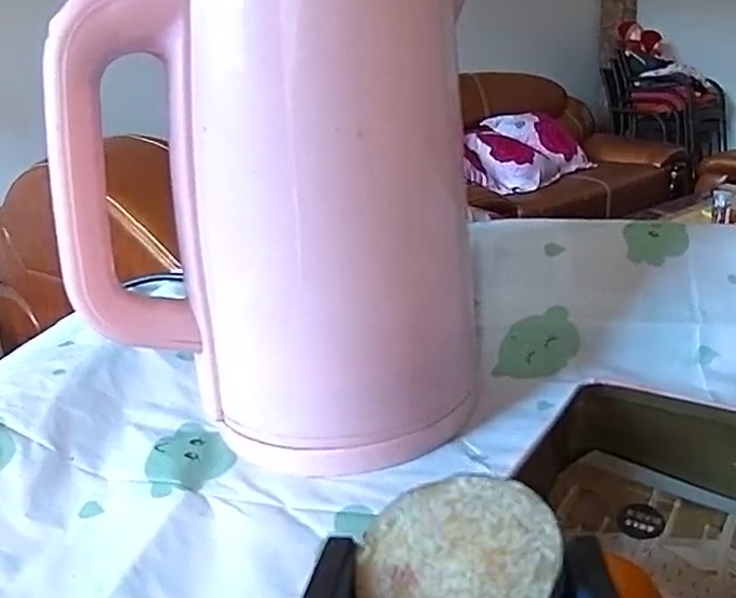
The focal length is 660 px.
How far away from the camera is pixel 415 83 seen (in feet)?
0.828

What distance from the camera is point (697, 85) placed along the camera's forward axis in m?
3.629

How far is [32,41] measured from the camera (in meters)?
1.952

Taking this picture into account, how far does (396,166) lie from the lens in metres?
0.258

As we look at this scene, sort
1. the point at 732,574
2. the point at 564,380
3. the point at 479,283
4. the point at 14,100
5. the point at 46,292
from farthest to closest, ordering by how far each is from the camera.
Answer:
1. the point at 14,100
2. the point at 46,292
3. the point at 479,283
4. the point at 564,380
5. the point at 732,574

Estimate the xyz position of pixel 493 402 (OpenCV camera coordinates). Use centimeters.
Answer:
(6.3, 5.2, 32.6)

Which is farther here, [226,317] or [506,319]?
[506,319]

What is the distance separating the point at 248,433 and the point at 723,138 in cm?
441.9

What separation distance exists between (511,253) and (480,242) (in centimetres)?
2.3

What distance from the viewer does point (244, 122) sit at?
0.245 metres

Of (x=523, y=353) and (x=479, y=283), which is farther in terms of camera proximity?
(x=479, y=283)

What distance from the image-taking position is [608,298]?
14.67 inches

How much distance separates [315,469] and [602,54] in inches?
181.91

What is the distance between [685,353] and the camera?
343 millimetres

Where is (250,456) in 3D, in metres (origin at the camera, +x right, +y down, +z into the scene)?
(-0.055, 0.071, 0.295)

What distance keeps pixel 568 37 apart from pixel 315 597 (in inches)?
175.15

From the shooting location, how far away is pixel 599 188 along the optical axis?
106.89 inches

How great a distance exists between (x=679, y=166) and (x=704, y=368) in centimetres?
340.4

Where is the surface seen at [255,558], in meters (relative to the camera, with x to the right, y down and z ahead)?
(-0.044, 0.096, 0.232)

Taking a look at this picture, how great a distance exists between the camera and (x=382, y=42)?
239mm

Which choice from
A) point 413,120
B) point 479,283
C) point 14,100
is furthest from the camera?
point 14,100

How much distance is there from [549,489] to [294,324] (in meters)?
0.122

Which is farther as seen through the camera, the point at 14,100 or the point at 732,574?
the point at 14,100
